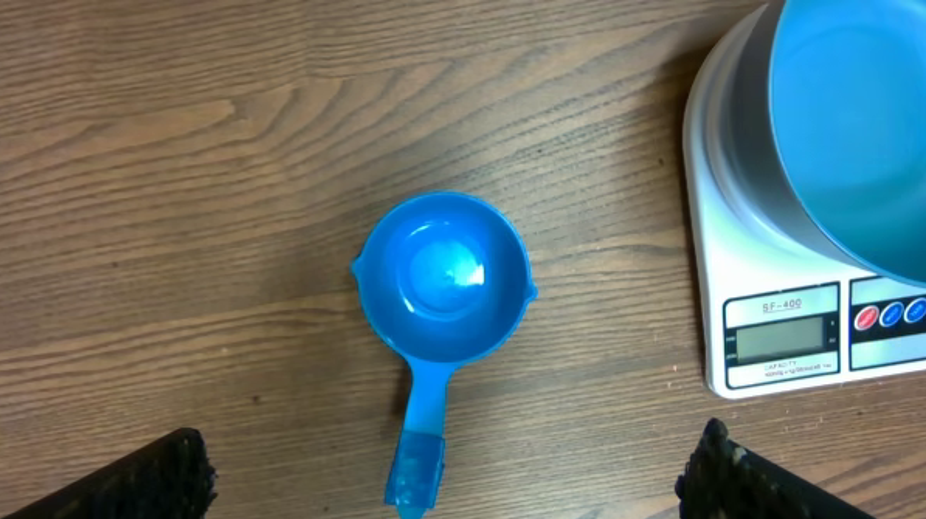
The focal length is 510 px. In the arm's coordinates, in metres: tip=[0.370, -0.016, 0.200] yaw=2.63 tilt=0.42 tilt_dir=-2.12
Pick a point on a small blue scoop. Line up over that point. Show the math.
Small blue scoop: pixel (439, 310)
Going straight down, the gripper lands at: (448, 324)
Offset right in the picture ≈ -0.006 m
Offset up in the picture ≈ 0.007 m
Picture right, in the arm's axes = (cos(yaw), sin(yaw)) = (cos(2.63), sin(2.63)) = (-0.872, 0.490)
Picture up, in the arm's axes = (-sin(yaw), cos(yaw)) = (-0.490, -0.872)
Move = offset right × picture right + offset up × picture up = -0.006 × (-0.872, 0.490) + 0.007 × (-0.490, -0.872) = (0.002, -0.009) m
Goal = tip + move = (0.370, -0.016) + (0.002, -0.009) = (0.372, -0.025) m
Length of the move = √(0.002² + (-0.009)²) = 0.009 m
Already lined up (within 0.02 m)? 0.009 < 0.02, so yes
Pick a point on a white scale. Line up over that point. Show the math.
White scale: pixel (782, 335)
Going straight down, the gripper lands at: (448, 324)
Offset right in the picture ≈ 0.190 m
Offset up in the picture ≈ -0.004 m
Picture right, in the arm's axes = (cos(yaw), sin(yaw)) = (cos(2.63), sin(2.63)) = (-0.872, 0.490)
Picture up, in the arm's axes = (-sin(yaw), cos(yaw)) = (-0.490, -0.872)
Move = offset right × picture right + offset up × picture up = 0.190 × (-0.872, 0.490) + (-0.004) × (-0.490, -0.872) = (-0.164, 0.097) m
Goal = tip + move = (0.370, -0.016) + (-0.164, 0.097) = (0.206, 0.081) m
Length of the move = √((-0.164)² + 0.097²) = 0.191 m
Already lined up (within 0.02 m)? 0.191 ≥ 0.02, so no
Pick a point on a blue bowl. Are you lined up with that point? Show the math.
Blue bowl: pixel (874, 140)
Going straight down, the gripper lands at: (448, 324)
Offset right in the picture ≈ 0.220 m
Offset up in the picture ≈ 0.102 m
Picture right, in the arm's axes = (cos(yaw), sin(yaw)) = (cos(2.63), sin(2.63)) = (-0.872, 0.490)
Picture up, in the arm's axes = (-sin(yaw), cos(yaw)) = (-0.490, -0.872)
Move = offset right × picture right + offset up × picture up = 0.220 × (-0.872, 0.490) + 0.102 × (-0.490, -0.872) = (-0.242, 0.019) m
Goal = tip + move = (0.370, -0.016) + (-0.242, 0.019) = (0.128, 0.003) m
Length of the move = √((-0.242)² + 0.019²) = 0.243 m
Lined up (within 0.02 m)? 0.243 ≥ 0.02, so no
